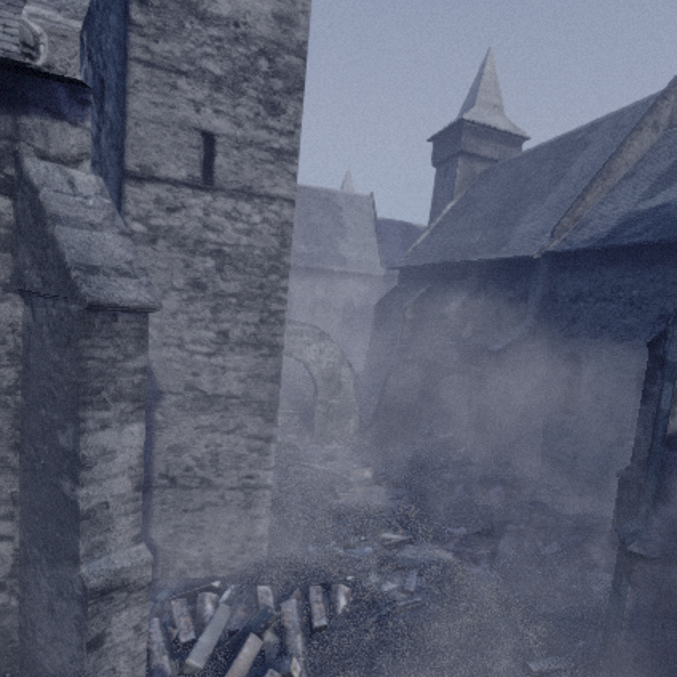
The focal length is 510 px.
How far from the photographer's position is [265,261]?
28.3ft

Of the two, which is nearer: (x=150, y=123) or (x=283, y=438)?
(x=150, y=123)

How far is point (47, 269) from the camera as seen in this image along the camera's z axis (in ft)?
16.6

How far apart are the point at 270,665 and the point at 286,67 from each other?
335 inches

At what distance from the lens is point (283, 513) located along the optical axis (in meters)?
11.7

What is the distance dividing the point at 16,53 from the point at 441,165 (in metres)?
28.7

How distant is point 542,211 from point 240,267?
13.9m

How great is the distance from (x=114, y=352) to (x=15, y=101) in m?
2.79

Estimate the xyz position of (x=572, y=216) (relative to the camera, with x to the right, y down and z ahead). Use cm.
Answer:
(770, -394, 1645)

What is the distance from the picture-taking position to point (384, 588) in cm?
842

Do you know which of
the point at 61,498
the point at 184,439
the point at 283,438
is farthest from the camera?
the point at 283,438

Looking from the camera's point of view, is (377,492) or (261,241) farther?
(377,492)

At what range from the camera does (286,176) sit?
8.58 m

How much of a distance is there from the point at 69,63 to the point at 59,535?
4465mm

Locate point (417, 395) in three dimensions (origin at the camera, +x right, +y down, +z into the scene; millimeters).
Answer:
(2772, 2003, 17282)

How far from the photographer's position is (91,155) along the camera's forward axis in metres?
5.81

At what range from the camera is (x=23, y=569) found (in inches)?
230

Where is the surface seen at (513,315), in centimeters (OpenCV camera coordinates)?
(627, -77, 1779)

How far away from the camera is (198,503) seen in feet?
28.7

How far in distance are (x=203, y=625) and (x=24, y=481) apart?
10.2 feet

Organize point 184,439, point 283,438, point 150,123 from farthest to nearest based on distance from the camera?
1. point 283,438
2. point 184,439
3. point 150,123

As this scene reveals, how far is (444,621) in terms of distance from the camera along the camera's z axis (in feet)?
24.0

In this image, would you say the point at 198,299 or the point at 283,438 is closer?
the point at 198,299
